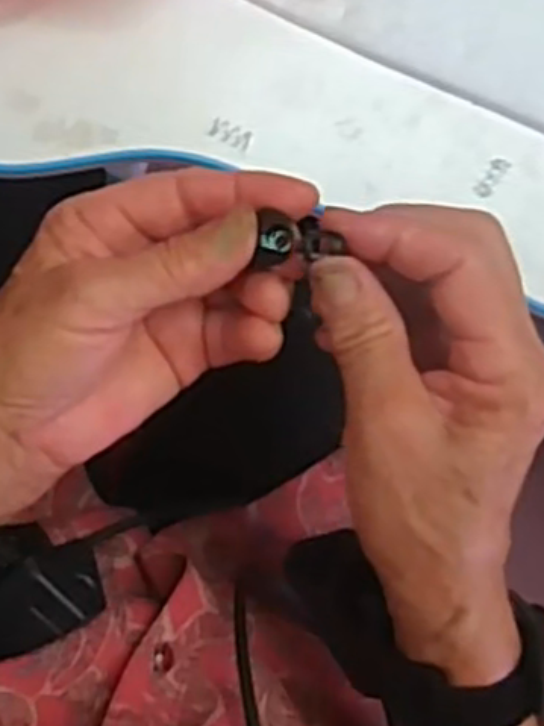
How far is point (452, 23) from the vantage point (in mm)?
400

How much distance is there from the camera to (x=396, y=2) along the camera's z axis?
398 mm

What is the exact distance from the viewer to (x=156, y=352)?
354 mm

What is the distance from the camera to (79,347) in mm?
316

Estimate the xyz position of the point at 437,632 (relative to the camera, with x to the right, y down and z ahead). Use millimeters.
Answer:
(53, 89, 326)

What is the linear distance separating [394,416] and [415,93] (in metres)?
0.166

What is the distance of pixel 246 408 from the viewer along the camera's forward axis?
0.585m

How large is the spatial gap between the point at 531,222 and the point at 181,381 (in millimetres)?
166

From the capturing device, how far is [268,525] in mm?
475

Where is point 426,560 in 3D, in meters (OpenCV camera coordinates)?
(0.048, 0.062, 0.312)

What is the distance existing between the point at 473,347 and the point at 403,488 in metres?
0.048

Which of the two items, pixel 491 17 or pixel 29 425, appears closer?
pixel 29 425

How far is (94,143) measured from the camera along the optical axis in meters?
0.389

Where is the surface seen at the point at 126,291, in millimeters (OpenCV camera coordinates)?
(-47, -23, 314)

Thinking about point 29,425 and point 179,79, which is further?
point 179,79

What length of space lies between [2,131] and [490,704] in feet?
0.913

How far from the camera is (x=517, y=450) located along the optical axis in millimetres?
306

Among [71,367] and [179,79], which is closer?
[71,367]

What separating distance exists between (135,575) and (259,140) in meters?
0.202

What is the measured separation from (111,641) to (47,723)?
0.135ft

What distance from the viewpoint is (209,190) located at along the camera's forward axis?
13.10 inches
